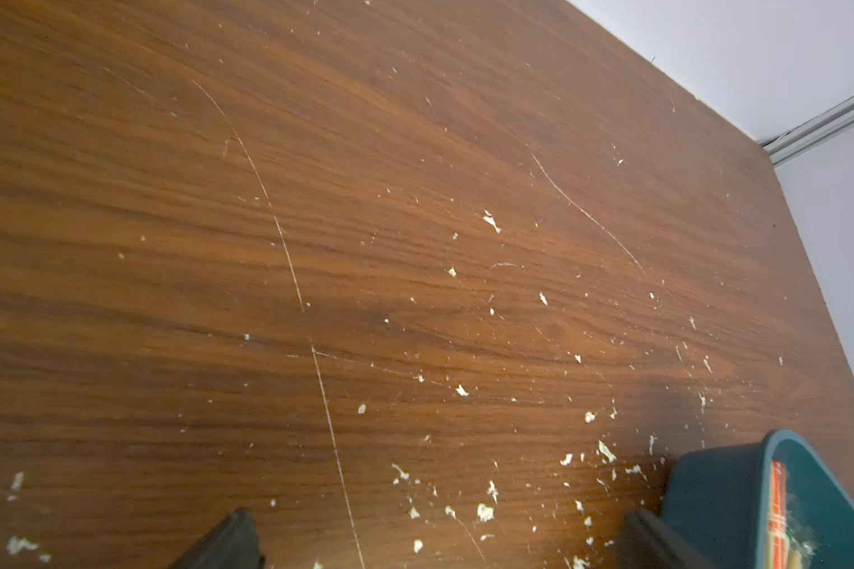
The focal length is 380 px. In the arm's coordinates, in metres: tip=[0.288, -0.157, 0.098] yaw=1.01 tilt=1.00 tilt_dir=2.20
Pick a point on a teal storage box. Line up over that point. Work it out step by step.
Teal storage box: at (713, 510)
Where the gripper would land: (338, 501)
Offset right in the image ≈ 0.193 m
Offset up in the image ≈ -0.007 m
Image right, in the arm's axes = (cos(yaw), sin(yaw)) = (cos(1.01), sin(1.01)) = (0.532, 0.847)
Image up, in the arm's axes = (-sin(yaw), cos(yaw)) = (-0.847, 0.532)
Move = offset right × image right + offset up × image up = 0.193 × (0.532, 0.847) + (-0.007) × (-0.847, 0.532) = (0.109, 0.160) m
Goal = tip + move = (0.288, -0.157) + (0.109, 0.160) = (0.397, 0.003) m
Distance to move = √(0.109² + 0.160²) = 0.194 m
Already lined up (within 0.02 m)? 0.194 ≥ 0.02, so no
